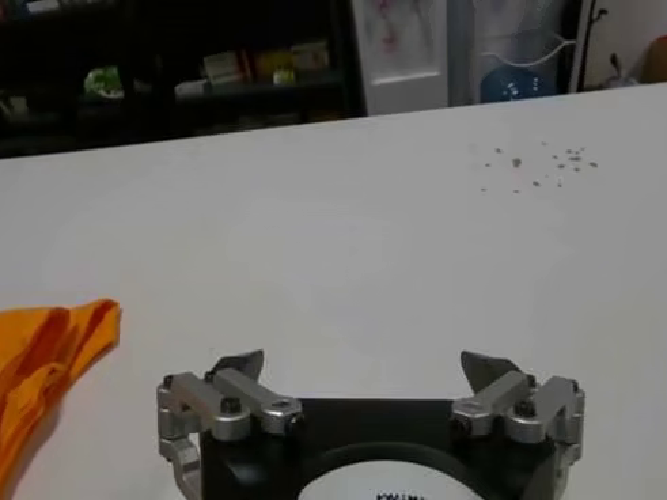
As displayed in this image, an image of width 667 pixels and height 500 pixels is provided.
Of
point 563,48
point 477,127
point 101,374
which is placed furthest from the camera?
point 563,48

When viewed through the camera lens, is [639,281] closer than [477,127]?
Yes

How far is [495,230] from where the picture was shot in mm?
379

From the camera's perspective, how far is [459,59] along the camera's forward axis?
64.28 inches

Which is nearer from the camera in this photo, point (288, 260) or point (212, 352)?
point (212, 352)

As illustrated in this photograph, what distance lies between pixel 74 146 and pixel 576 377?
51.13 inches

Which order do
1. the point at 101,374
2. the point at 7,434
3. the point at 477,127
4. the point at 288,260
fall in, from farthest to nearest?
1. the point at 477,127
2. the point at 288,260
3. the point at 101,374
4. the point at 7,434

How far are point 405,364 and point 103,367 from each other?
0.755ft

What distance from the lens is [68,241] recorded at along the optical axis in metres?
0.495

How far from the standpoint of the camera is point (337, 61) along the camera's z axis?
5.840ft

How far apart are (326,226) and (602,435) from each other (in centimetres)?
27.5

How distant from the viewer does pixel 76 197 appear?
574 mm

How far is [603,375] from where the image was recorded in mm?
263

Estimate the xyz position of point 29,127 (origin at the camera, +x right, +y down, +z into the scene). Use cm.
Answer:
(-125.6, -50.7, 184.6)

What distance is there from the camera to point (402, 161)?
0.495m

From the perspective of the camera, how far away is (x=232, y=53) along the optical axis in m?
1.823

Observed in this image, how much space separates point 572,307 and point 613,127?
0.895 ft

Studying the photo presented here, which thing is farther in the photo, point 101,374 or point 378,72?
point 378,72

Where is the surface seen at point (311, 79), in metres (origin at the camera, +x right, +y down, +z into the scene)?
(-0.083, -0.656, 1.713)

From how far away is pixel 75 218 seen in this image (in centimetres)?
53.3

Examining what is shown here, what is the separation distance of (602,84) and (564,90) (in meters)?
0.288

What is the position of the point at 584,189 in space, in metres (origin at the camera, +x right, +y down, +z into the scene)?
(0.229, -0.055, 0.399)

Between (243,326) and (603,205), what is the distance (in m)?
0.320
